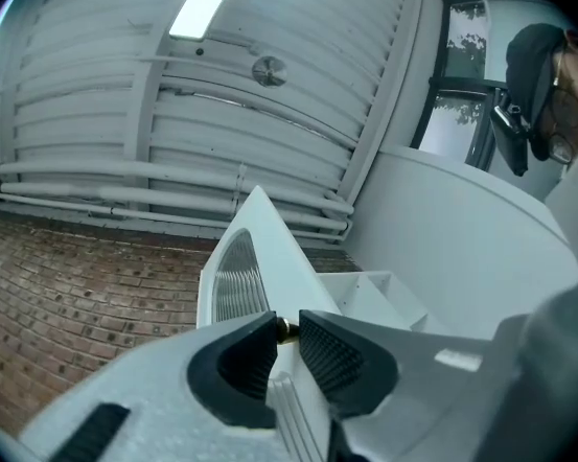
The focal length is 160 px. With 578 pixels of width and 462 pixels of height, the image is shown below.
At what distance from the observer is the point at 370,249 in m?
1.34

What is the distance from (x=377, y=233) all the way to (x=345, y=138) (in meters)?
0.92

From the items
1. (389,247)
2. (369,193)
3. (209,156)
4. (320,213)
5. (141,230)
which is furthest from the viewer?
(320,213)

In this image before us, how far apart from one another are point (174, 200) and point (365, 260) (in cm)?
157.2

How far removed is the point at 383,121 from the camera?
3.768ft

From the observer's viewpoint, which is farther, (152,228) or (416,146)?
(416,146)

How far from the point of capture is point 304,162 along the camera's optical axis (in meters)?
1.36

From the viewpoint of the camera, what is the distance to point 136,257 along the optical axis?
0.65 m

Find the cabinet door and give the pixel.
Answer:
(257,245)

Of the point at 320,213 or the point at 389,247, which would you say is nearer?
the point at 389,247

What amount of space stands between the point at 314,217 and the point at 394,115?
1.21 meters

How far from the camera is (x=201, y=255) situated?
2.890 ft

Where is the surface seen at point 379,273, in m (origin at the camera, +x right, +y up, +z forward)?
(0.521, -0.238, 0.817)

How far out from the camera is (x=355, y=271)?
4.435 ft

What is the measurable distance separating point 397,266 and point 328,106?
1.43m

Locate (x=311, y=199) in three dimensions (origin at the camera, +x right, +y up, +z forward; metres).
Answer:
(0.165, 0.228, 1.109)

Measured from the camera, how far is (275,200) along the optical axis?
1401mm

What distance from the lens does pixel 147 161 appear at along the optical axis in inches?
34.62
